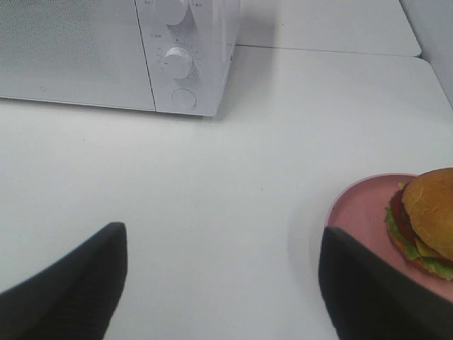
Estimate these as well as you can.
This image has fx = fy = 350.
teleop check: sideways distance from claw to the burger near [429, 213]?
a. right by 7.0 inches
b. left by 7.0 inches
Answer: a. right by 7.0 inches
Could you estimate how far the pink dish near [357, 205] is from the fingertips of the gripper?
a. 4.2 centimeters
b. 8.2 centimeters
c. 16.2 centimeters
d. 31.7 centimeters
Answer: d. 31.7 centimeters
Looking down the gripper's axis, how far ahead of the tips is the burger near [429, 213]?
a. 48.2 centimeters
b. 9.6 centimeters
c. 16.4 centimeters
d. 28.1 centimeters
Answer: c. 16.4 centimeters
